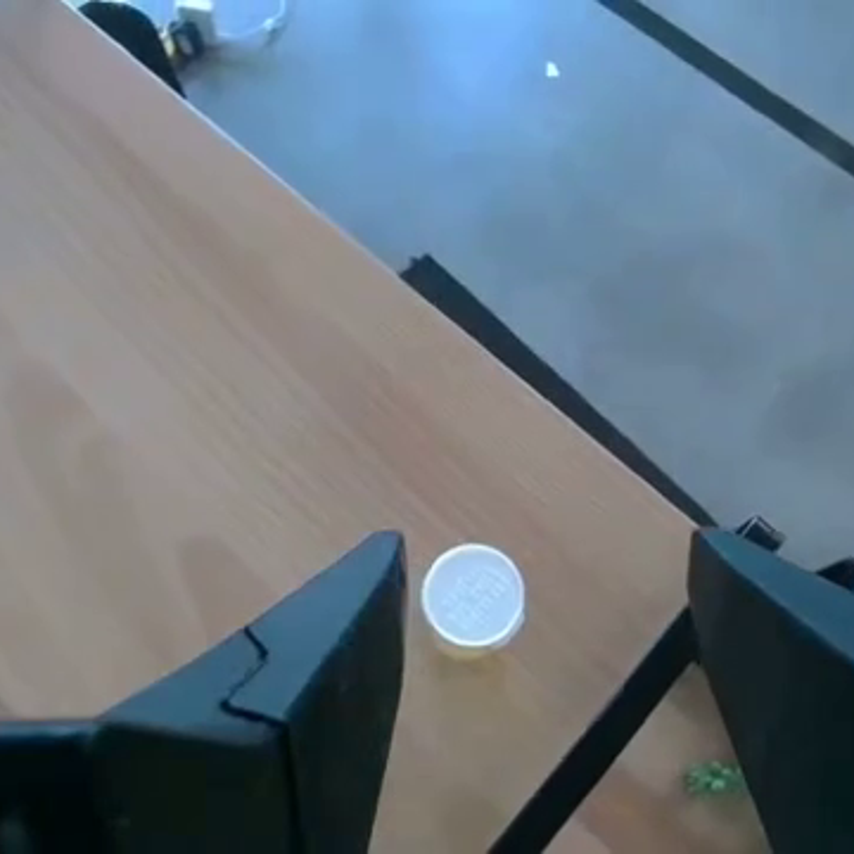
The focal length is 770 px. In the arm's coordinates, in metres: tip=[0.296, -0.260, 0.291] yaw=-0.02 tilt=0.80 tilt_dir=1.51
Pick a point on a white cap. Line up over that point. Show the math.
White cap: at (475, 584)
Going straight down, the gripper lands at: (501, 691)
Offset right in the picture ≈ -0.009 m
Offset up in the picture ≈ 0.019 m
Picture right, in the arm's axes = (cos(yaw), sin(yaw)) = (cos(-0.02), sin(-0.02)) = (1.000, -0.020)
Picture up, in the arm's axes = (-sin(yaw), cos(yaw)) = (0.020, 1.000)
Move = offset right * picture right + offset up * picture up = -0.009 * (1.000, -0.020) + 0.019 * (0.020, 1.000) = (-0.009, 0.019) m
Target = tip + move = (0.296, -0.260) + (-0.009, 0.019) = (0.287, -0.241) m
Length of the move = sqrt((-0.009)^2 + 0.019^2) = 0.021 m
Already lined up (within 0.02 m)? 0.021 >= 0.02, so no
